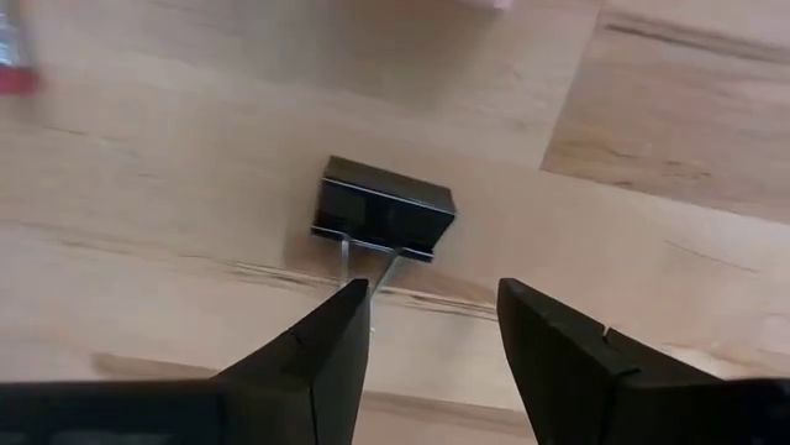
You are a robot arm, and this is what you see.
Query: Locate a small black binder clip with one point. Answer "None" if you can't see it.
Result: column 384, row 208
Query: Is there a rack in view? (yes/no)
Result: No
